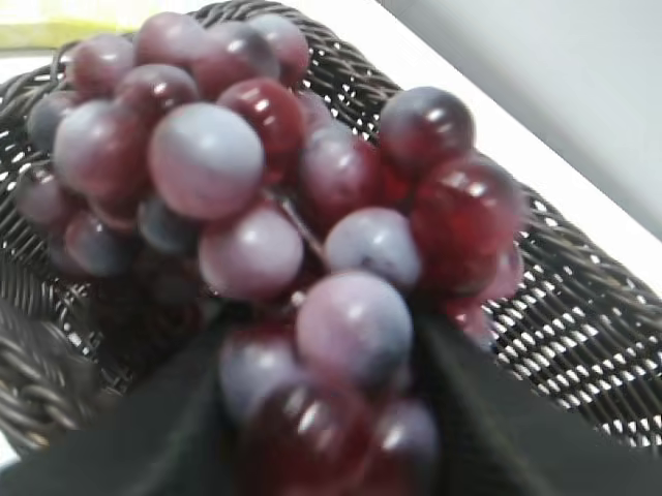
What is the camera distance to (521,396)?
79 millimetres

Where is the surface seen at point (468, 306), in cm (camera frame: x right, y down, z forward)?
(3.0, 1.7, 11.2)

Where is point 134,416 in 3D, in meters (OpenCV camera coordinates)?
(-0.030, 0.028, 0.077)

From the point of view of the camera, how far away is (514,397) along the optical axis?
79mm

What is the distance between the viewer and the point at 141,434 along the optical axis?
0.076 m

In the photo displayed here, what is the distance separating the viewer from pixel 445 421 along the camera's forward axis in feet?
0.308

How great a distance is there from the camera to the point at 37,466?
2.43 inches

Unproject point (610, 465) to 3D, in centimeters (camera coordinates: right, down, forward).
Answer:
(3.2, 2.7, 5.9)

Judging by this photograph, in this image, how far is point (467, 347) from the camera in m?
0.096

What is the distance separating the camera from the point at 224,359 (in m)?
0.097

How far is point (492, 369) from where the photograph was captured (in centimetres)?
8.8

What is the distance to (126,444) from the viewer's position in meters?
0.071
